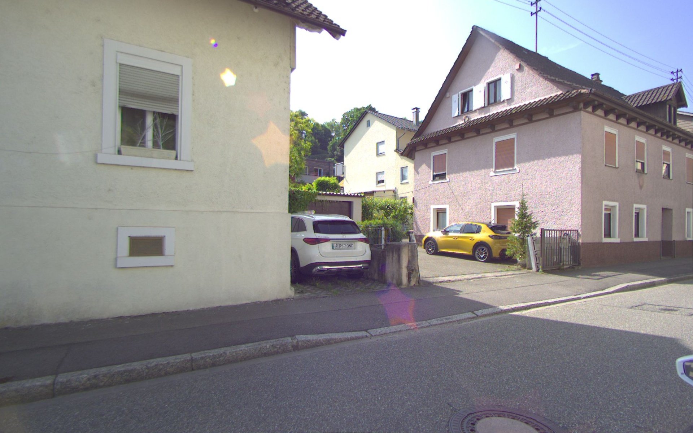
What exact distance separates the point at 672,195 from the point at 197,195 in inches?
823

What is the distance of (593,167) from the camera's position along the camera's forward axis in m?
12.8

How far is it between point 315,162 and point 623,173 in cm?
4372

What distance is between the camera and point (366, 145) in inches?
1352

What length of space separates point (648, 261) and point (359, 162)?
82.4 feet

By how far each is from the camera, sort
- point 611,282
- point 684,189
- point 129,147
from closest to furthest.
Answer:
point 129,147, point 611,282, point 684,189

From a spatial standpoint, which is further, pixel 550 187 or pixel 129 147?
pixel 550 187

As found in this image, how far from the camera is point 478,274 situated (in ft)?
32.2

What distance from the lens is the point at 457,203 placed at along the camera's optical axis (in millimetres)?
16666

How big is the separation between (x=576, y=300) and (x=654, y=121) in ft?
38.7

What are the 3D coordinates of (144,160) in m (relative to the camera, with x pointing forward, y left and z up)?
(5.66, 3.25, 0.90)

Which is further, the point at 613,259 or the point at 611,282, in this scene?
the point at 613,259

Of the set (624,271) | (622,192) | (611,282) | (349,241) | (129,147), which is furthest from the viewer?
(622,192)

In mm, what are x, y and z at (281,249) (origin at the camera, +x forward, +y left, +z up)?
(6858, 1305, -563)

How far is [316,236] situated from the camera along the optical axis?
804 centimetres

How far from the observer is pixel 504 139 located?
48.2 feet

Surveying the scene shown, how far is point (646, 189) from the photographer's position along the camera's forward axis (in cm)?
1526

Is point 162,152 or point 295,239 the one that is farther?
point 295,239

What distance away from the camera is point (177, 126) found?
5.91m

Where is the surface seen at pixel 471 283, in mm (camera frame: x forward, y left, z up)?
(8705, -3005, -1510)

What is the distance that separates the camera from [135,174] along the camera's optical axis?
5633 millimetres

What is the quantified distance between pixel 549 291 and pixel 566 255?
466 cm

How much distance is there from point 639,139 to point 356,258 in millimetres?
14309
